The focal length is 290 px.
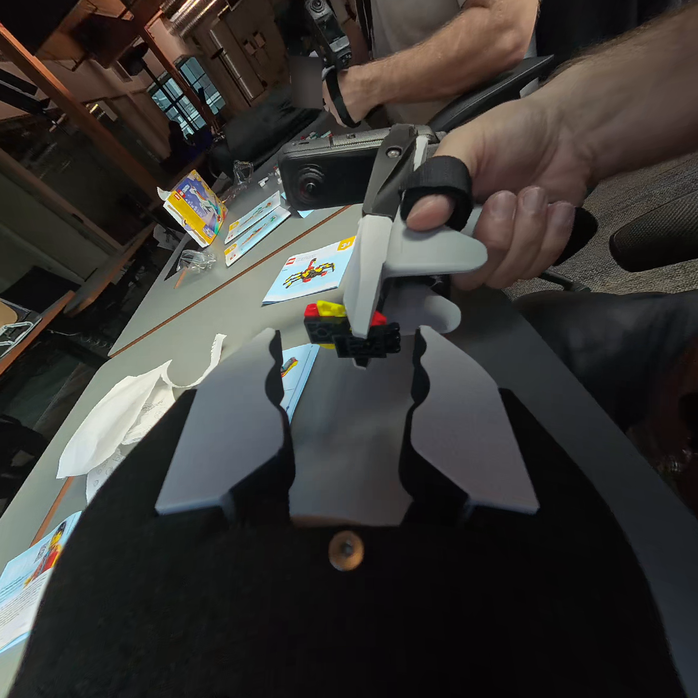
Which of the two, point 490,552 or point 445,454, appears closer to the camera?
point 490,552

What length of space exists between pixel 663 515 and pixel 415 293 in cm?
15.0

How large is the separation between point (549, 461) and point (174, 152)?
627.7 cm

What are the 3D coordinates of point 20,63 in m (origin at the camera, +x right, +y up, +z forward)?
(-3.725, 3.238, 3.325)

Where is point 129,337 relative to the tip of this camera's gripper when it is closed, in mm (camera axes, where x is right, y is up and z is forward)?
(-508, 16, 535)

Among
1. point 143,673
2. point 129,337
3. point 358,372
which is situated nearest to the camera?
point 143,673

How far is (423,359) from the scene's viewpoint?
0.10m

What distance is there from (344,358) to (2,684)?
15.69 inches

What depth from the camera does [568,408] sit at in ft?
0.53

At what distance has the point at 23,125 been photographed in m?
4.21

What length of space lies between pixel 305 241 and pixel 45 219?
5846 mm

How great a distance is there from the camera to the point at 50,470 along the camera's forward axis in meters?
0.46

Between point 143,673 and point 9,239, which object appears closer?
point 143,673

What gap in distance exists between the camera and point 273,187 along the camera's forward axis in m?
0.85

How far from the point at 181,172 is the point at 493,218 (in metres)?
5.35

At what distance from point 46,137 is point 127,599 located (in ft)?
22.78

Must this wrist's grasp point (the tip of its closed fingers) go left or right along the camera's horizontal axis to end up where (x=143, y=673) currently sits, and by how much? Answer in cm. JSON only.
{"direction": "left", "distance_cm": 2.6}

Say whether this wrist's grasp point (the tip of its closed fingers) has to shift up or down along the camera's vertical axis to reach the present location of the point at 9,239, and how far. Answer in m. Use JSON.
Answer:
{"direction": "up", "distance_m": 1.369}

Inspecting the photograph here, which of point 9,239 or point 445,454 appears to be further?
point 9,239

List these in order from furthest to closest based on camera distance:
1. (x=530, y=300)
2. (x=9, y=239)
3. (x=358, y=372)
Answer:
(x=9, y=239)
(x=530, y=300)
(x=358, y=372)

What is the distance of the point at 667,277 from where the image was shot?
0.87 metres

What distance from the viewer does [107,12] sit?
180.70 inches

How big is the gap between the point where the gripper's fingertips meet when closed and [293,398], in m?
0.14

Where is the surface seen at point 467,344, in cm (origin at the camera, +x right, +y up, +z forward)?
(8.8, 0.3, 21.9)

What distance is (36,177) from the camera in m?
4.12

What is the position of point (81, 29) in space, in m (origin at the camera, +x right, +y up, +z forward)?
(-4.104, 4.903, 4.501)

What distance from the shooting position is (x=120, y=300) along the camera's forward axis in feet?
7.33
